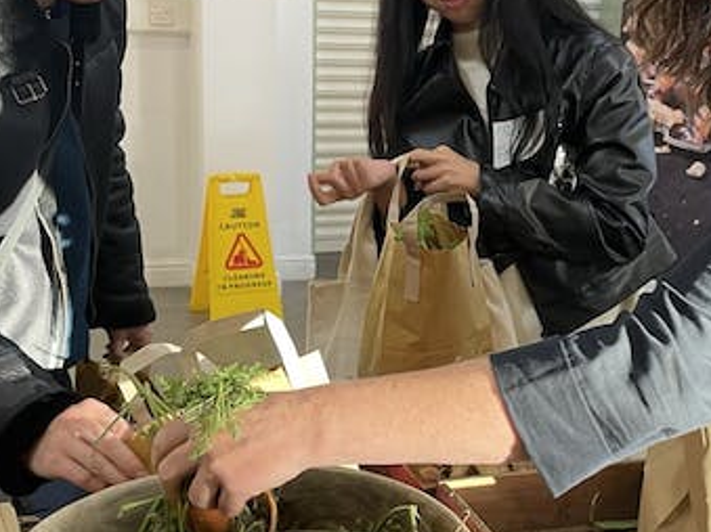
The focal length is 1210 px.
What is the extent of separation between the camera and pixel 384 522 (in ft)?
3.45

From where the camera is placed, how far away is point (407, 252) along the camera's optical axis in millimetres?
1784

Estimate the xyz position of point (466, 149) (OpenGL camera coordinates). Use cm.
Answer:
(20, 21, -219)

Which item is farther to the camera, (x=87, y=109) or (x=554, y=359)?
(x=87, y=109)

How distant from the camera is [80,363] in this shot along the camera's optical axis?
184cm

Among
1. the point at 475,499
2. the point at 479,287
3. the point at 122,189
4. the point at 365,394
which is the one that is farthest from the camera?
the point at 122,189

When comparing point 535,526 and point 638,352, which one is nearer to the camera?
point 638,352

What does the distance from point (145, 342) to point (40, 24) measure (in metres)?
0.76

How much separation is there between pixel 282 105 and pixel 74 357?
3.85m

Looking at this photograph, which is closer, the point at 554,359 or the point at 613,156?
the point at 554,359

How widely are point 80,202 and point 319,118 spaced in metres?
4.45

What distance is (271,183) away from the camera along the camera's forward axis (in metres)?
5.71

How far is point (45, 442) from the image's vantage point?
1.34 meters

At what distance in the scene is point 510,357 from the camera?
3.23ft

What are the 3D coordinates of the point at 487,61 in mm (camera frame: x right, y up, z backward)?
(236, 364, -2168)

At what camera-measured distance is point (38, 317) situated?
1797 mm

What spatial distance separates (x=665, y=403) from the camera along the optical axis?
97 centimetres

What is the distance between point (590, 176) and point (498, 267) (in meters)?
0.23

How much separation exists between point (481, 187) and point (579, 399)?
1.08m

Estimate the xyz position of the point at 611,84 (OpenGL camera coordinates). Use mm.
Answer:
(449, 318, -2114)

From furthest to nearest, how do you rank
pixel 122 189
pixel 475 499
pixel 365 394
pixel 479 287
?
pixel 122 189 > pixel 479 287 > pixel 475 499 > pixel 365 394

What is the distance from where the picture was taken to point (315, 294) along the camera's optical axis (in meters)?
2.04

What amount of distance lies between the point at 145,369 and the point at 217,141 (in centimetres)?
430
